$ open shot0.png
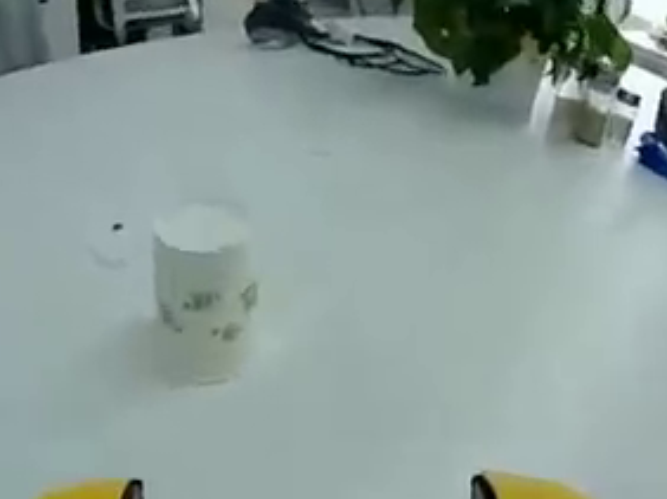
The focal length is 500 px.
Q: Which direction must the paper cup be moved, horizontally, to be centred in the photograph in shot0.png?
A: right
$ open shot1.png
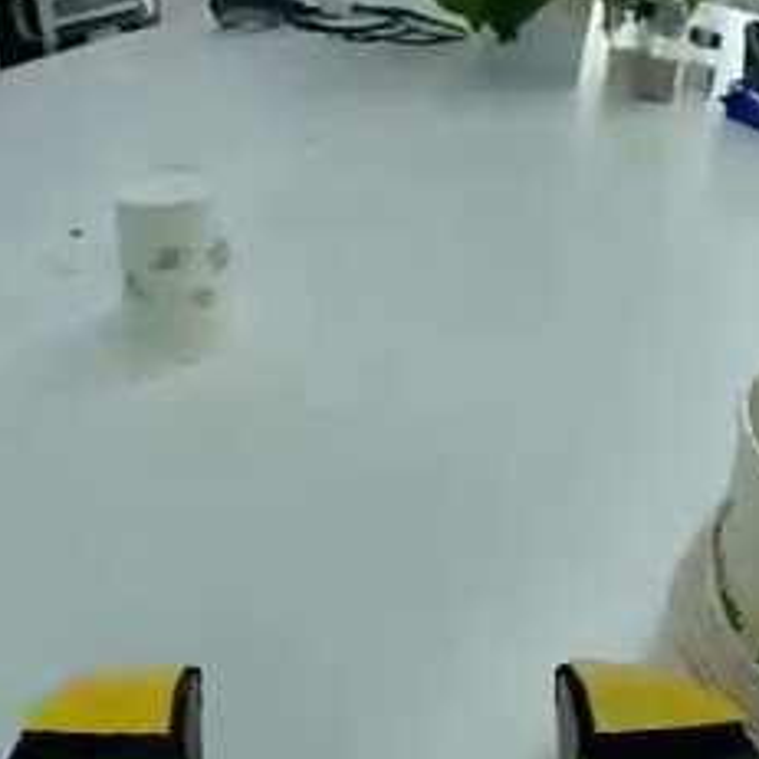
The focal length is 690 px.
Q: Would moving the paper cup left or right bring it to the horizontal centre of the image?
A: right
